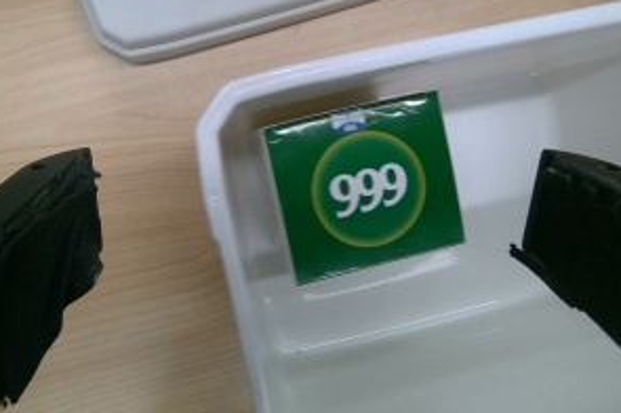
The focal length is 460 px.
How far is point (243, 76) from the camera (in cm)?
28.6
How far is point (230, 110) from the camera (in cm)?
15.8
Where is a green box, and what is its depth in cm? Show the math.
Location: (363, 171)
Opposite edges: (280, 207), (452, 167)
Apparent size = √((452 - 280)² + (207 - 167)²) = 177 px
Real size ≈ 8.4 cm
Depth = focal length · real size / apparent size = 460 · 8.4 / 177 = 21.8 cm
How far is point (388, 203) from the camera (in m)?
0.21
